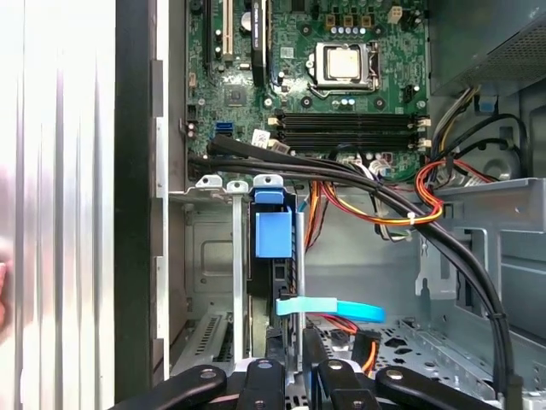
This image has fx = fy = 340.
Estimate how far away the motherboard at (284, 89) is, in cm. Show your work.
Actual span ≈ 24.3 cm
Endpoints: (188, 89), (426, 89)
Apparent span = 426 - 188 = 238 px
Distance from the camera = focal length · actual span / apparent span = 340 · 24.3 / 238 = 34.7 cm
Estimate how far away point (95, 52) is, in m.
0.351
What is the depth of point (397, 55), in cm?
34.5
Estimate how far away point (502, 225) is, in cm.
23.9
